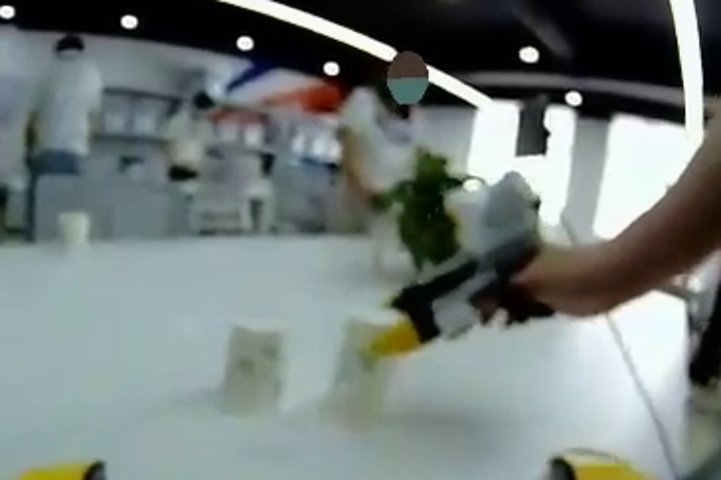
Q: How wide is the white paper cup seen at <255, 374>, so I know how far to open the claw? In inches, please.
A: 2.2 in
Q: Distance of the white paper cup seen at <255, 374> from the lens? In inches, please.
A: 14.9 in
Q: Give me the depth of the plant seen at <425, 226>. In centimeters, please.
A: 88.1 cm
